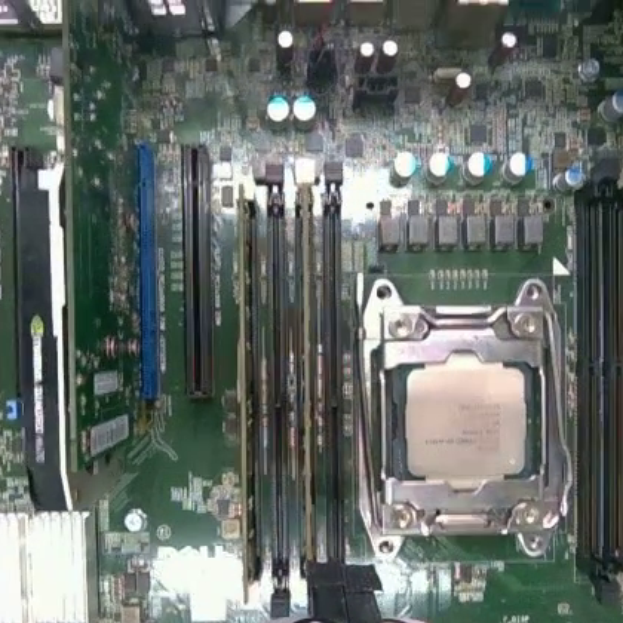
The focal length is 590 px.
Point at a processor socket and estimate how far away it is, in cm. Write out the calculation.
Location: (462, 419)
Edge pixels: (463, 307), (463, 533)
Span in the image = 533 - 307 = 226 px
Physical span ≈ 8.2 cm
Depth = focal length × physical span / span in the image = 590 × 8.2 / 226 = 21.4 cm
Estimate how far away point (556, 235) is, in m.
0.217
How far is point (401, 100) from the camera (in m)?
0.216
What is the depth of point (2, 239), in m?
0.215
